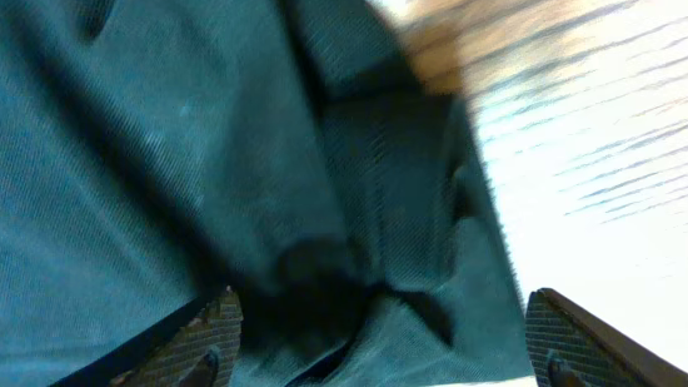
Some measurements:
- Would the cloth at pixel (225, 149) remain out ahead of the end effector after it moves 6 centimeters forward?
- No.
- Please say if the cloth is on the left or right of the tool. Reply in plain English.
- From the hand's current position, the cloth is to the left.
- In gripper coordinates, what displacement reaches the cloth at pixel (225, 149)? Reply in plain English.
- Measured from the fingertips in the gripper frame, the cloth at pixel (225, 149) lies 4.8 centimeters left, 2.2 centimeters up and 4.2 centimeters forward.
